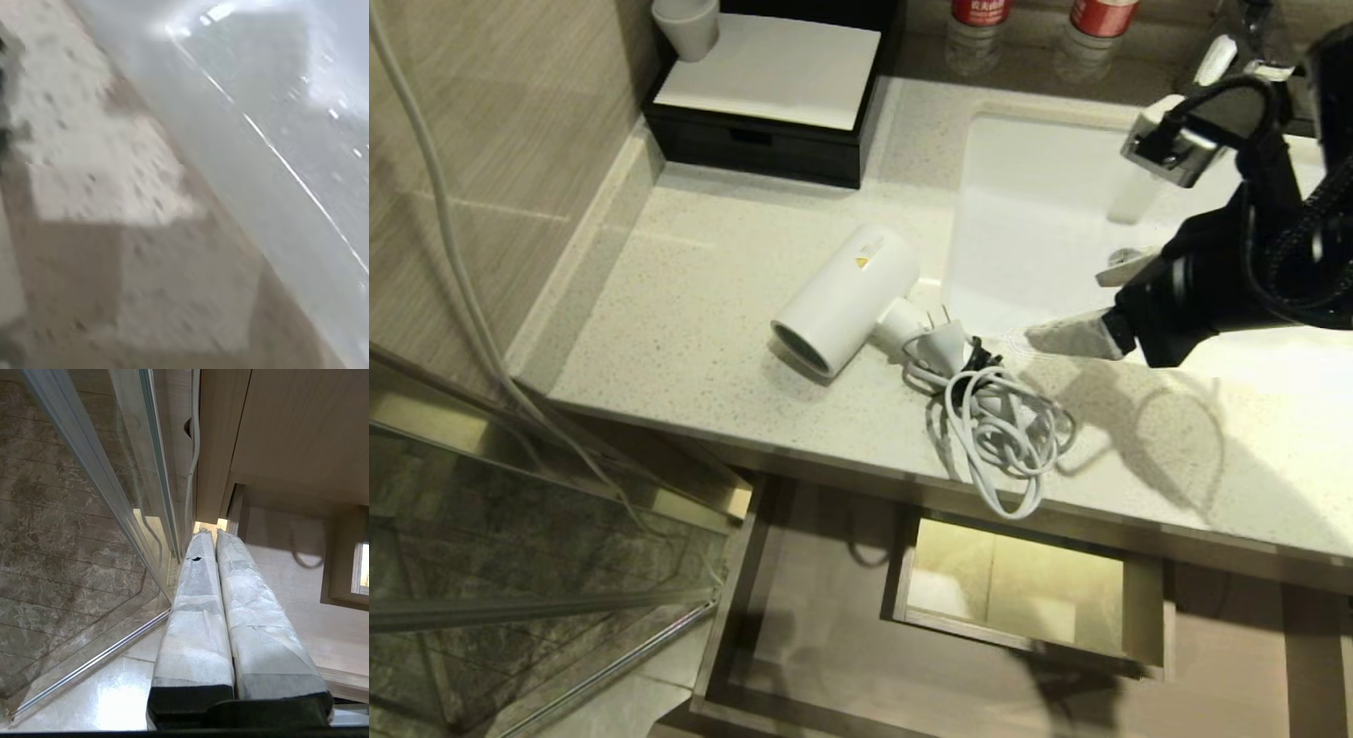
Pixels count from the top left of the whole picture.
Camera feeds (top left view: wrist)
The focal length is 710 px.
the point at [354, 28] distance from viewpoint: 31.5 cm
the point at [302, 57] depth: 31.5 cm
the point at [332, 135] z-depth: 31.4 cm
